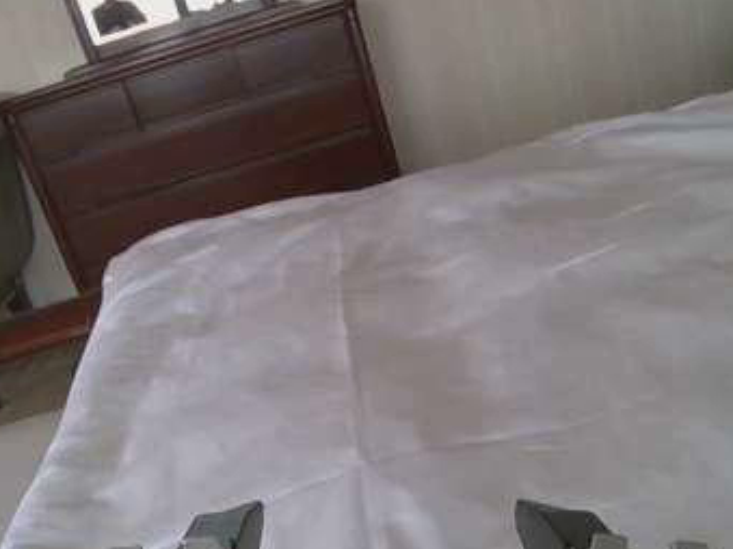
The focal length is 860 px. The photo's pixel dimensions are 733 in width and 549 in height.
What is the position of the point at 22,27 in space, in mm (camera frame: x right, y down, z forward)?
(-1209, -869, 3024)

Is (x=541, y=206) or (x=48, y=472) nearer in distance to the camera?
(x=48, y=472)

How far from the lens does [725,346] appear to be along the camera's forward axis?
0.602 metres

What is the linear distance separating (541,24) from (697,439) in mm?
2931

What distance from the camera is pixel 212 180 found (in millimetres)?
2780

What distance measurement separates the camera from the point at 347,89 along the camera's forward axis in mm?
2745

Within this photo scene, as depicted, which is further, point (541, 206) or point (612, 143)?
point (612, 143)

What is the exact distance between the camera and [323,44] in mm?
2695

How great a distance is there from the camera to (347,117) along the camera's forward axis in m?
2.771

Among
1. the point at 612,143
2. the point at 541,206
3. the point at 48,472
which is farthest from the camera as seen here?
the point at 612,143

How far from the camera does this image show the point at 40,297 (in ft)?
10.692

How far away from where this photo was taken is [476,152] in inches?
130.82

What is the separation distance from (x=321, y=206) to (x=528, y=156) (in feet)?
1.031

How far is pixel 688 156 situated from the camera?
1080 millimetres

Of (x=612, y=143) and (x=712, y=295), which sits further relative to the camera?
(x=612, y=143)

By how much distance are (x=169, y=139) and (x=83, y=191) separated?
1.078 ft

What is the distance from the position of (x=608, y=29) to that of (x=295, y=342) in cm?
280.7

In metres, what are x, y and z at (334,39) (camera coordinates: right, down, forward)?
(-0.101, -0.724, 2.694)

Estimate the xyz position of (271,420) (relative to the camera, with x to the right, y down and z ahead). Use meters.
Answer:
(-0.075, 0.116, 0.669)

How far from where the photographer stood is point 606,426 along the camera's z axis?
0.548 m

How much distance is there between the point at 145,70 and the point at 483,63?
49.79 inches

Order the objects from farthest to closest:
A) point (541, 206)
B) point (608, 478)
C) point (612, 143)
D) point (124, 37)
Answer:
point (124, 37)
point (612, 143)
point (541, 206)
point (608, 478)

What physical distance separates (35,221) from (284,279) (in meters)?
2.474
